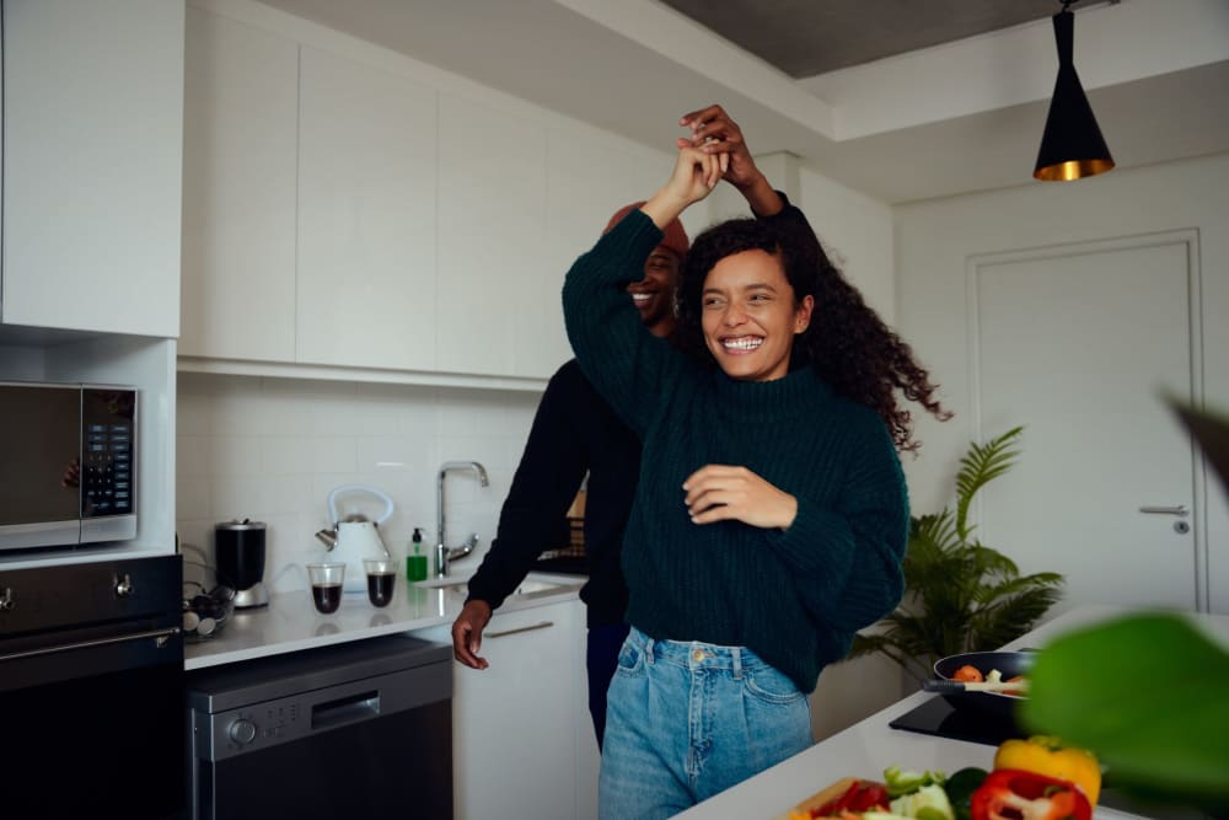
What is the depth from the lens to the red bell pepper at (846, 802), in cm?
91.2
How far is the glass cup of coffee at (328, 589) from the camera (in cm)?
250.4
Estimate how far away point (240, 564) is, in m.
2.64
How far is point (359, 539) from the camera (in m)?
2.94
